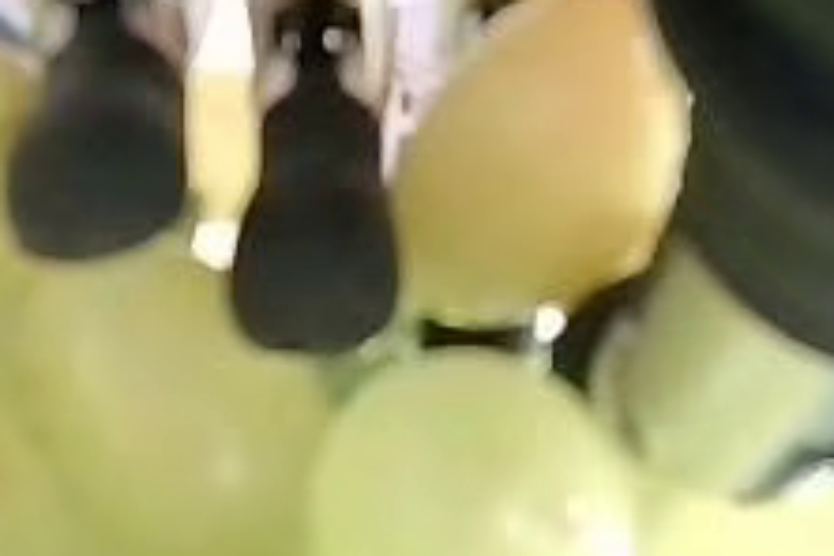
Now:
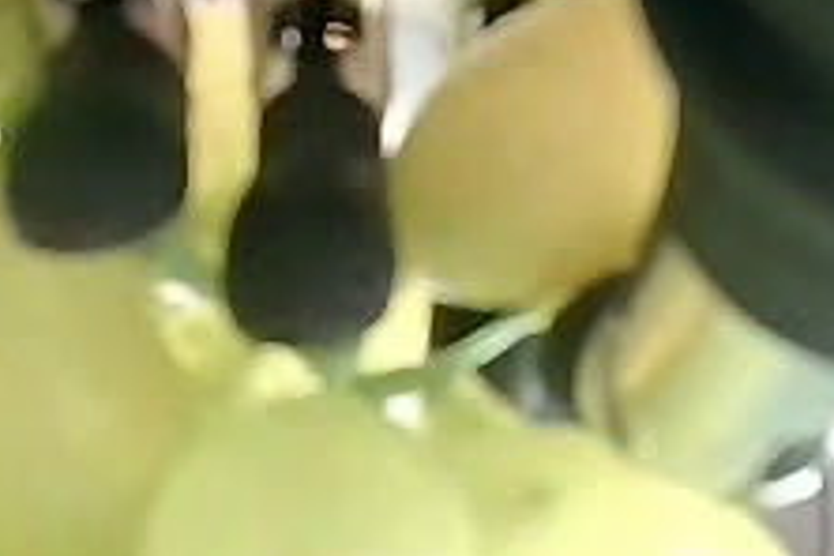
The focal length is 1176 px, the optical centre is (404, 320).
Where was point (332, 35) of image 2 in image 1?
on the gripper
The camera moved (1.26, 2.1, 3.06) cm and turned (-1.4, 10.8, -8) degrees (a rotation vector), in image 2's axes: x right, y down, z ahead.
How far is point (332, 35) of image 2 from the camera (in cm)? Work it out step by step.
Match in image 1: it moves with the camera, so can't triangulate
Depth by eye ≈ 13.1 cm
